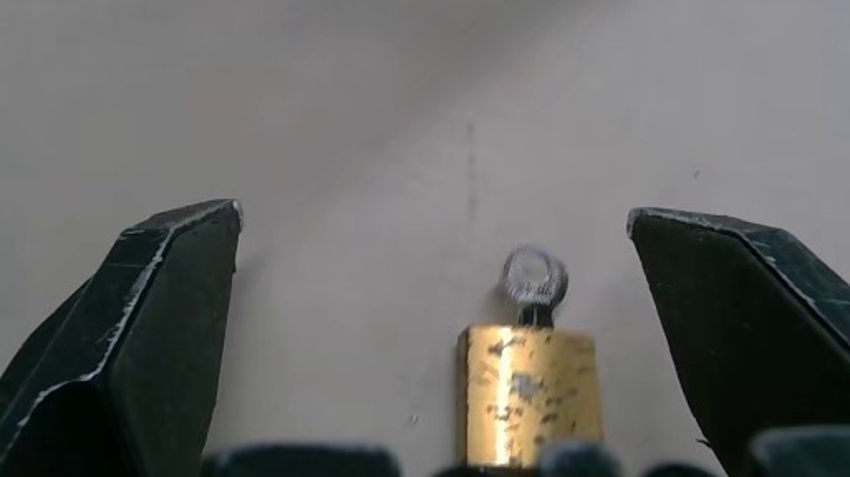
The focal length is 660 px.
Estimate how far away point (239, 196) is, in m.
0.122
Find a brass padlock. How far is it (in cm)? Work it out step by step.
Position in the image: (532, 388)
Edge pixels: (459, 362), (594, 352)
Size in the image = √((594 - 459)² + (362 - 352)²) = 135 px
Real size ≈ 2.2 cm
Depth = focal length × real size / size in the image = 660 × 2.2 / 135 = 10.8 cm
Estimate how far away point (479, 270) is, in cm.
12.0
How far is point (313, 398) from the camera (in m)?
0.104
